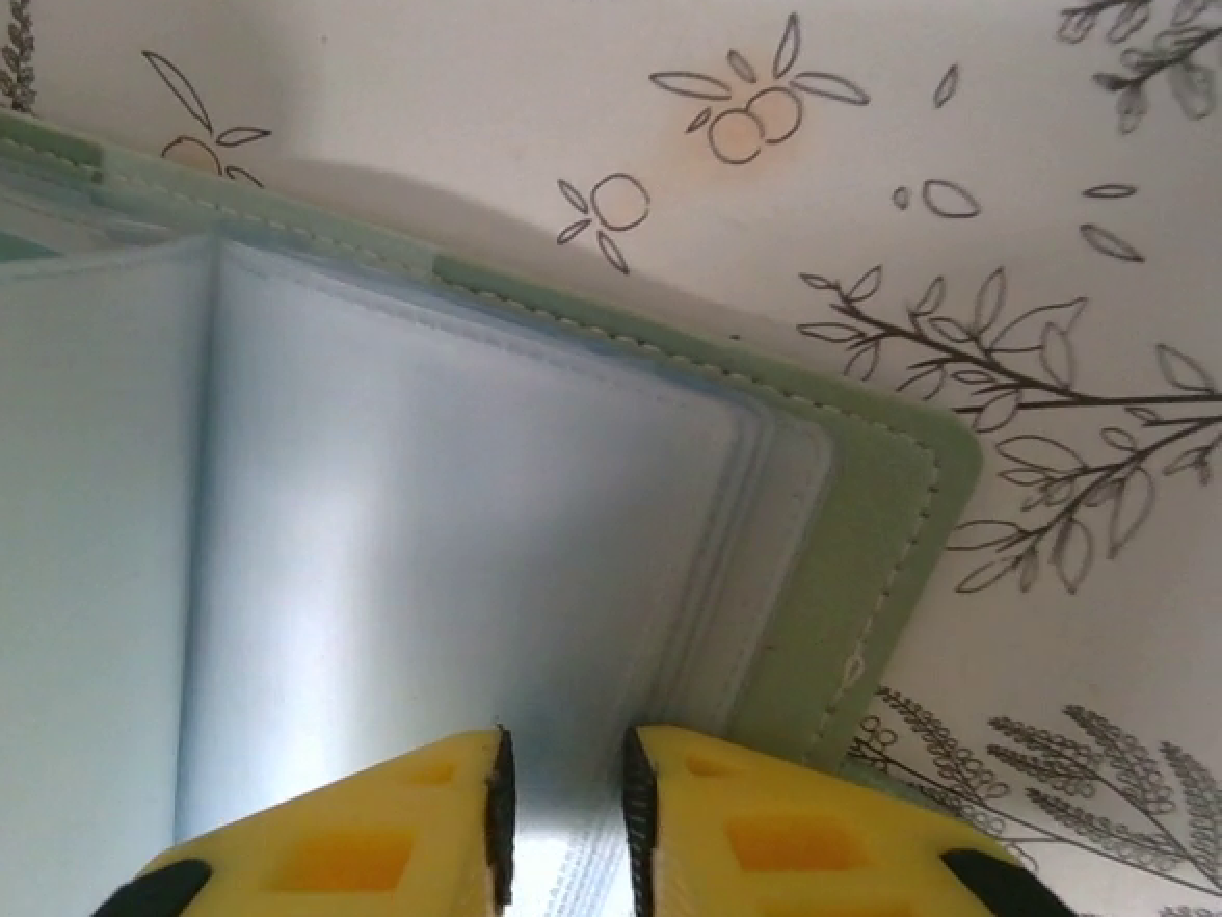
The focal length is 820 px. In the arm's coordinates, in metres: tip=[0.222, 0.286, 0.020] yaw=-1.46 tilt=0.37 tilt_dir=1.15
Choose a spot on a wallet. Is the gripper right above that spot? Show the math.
Wallet: pixel (281, 495)
Going straight down, the gripper lands at: (575, 759)
Offset right in the image ≈ -0.035 m
Offset up in the image ≈ 0.030 m
Image right, in the arm's axes = (cos(yaw), sin(yaw)) = (cos(-1.46), sin(-1.46)) = (0.111, -0.994)
Image up, in the arm's axes = (-sin(yaw), cos(yaw)) = (0.994, 0.111)
Move = offset right × image right + offset up × image up = -0.035 × (0.111, -0.994) + 0.030 × (0.994, 0.111) = (0.026, 0.038) m
Goal = tip + move = (0.222, 0.286) + (0.026, 0.038) = (0.248, 0.324) m
Distance to move = √(0.026² + 0.038²) = 0.046 m
Lined up (within 0.02 m)? 0.046 ≥ 0.02, so no
